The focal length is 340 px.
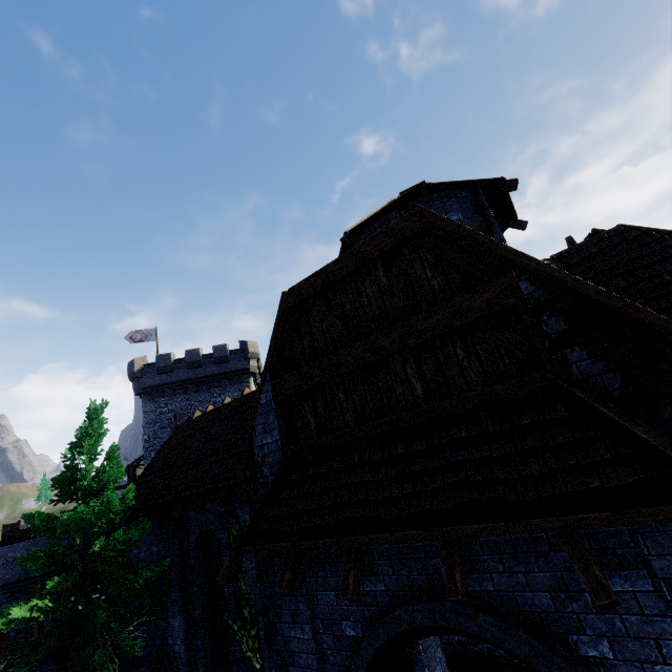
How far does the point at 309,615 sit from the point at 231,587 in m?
6.93

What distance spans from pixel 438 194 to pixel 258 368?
98.7ft

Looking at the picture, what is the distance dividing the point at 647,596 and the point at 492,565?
1349 millimetres

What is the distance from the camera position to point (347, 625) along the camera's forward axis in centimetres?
486

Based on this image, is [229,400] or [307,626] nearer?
[307,626]

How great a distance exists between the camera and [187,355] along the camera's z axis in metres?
31.6

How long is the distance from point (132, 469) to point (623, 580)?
126 feet

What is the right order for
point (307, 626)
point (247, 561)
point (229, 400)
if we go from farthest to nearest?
point (229, 400)
point (247, 561)
point (307, 626)

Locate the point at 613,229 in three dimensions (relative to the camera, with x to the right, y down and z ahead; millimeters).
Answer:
(6067, -2328, 7340)

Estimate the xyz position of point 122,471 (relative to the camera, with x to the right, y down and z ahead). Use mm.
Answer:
(-7433, 4730, 11688)

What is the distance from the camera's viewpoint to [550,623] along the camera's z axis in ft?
11.6

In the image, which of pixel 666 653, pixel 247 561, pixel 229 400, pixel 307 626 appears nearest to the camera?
pixel 666 653

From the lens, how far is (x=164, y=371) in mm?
30938

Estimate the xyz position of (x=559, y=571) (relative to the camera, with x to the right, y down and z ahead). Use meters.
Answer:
(2.36, 2.49, 3.55)

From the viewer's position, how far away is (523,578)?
372 cm

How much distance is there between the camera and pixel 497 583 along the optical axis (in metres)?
3.86

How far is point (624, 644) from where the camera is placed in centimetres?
319

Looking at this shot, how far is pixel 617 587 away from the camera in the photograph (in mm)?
3273

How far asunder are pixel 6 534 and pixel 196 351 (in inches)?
810

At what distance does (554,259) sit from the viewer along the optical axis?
309 inches

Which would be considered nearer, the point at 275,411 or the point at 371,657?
the point at 371,657

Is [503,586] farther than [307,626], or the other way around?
[307,626]

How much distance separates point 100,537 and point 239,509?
5.11m
